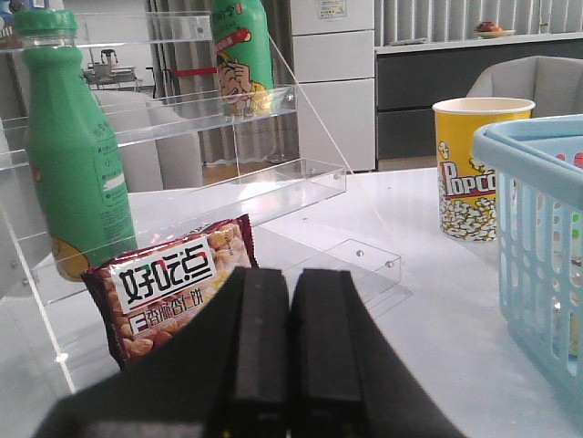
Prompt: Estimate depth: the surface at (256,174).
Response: around 19.3 in

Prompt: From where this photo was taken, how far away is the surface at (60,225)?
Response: around 13.6 in

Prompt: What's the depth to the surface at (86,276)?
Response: around 12.9 in

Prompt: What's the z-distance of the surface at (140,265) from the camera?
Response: around 13.3 in

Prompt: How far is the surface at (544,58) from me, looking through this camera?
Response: around 60.5 in

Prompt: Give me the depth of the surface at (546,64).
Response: around 60.8 in

